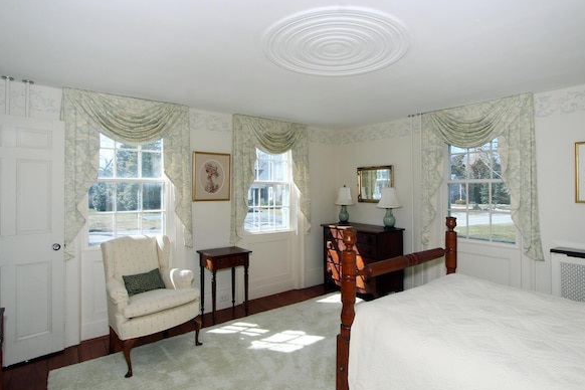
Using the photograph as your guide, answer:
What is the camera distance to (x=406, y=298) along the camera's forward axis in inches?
89.7

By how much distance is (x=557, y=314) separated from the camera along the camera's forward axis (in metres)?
2.04

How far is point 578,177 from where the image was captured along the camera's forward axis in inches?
127

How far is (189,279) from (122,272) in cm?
65

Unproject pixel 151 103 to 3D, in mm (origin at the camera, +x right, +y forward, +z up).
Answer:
(-1560, 3600, 1015)

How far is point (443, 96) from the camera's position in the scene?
11.7 feet

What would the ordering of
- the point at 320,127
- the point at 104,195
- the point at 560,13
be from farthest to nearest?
the point at 320,127 → the point at 104,195 → the point at 560,13

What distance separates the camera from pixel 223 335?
339 cm

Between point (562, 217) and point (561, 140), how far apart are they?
0.77 meters

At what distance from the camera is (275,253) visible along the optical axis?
4.84 m

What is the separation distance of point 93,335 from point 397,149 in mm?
4319

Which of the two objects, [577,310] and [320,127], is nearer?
[577,310]

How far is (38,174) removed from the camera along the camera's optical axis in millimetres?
2961

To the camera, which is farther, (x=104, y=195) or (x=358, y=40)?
(x=104, y=195)

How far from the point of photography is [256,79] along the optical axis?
2.96 m

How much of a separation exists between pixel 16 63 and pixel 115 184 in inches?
55.1

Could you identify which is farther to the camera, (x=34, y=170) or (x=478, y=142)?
(x=478, y=142)

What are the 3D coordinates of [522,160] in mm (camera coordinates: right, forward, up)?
(2409, 3505, 365)

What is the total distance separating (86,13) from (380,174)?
4.02 meters

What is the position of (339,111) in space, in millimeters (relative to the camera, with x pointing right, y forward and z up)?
(584, 4141, 1054)

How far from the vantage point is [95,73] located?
2766mm

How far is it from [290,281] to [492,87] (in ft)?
11.6

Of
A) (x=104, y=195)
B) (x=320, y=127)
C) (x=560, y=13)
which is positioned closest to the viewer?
(x=560, y=13)
